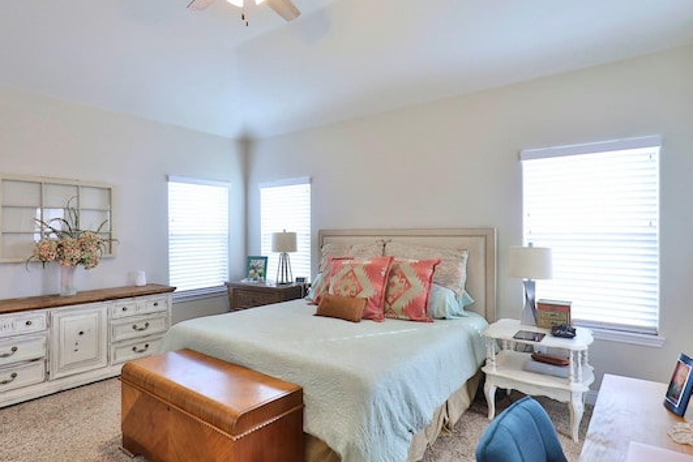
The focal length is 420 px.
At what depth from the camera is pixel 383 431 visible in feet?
6.83

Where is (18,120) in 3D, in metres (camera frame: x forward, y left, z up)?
(3.51, 2.89, 0.97)

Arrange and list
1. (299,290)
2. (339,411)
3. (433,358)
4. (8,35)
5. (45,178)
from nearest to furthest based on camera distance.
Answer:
(339,411), (433,358), (8,35), (45,178), (299,290)

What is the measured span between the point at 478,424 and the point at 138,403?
229 cm

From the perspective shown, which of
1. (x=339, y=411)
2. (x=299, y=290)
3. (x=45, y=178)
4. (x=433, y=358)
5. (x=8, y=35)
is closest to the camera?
(x=339, y=411)

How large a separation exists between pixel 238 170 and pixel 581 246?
404 cm

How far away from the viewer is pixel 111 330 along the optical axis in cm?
380

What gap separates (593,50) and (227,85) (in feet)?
11.4

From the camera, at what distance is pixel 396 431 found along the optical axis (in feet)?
7.07

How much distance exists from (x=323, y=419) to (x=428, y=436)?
32.5 inches

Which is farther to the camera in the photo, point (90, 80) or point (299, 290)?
point (299, 290)

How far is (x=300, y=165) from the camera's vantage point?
5090mm

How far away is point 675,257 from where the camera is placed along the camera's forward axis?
307 centimetres

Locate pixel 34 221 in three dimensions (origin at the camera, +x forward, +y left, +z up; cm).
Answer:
(365, 284, 9)

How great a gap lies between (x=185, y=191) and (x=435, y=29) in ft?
10.8

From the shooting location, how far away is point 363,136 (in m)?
4.55

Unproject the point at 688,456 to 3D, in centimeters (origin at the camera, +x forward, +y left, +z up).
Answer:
(131, -100, -66)

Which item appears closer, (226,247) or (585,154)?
(585,154)

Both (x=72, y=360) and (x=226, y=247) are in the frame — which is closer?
(x=72, y=360)

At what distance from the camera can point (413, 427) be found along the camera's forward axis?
2273 millimetres

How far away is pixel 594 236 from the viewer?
335 cm

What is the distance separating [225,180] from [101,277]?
190cm

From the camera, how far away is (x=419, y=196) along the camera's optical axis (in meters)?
4.17
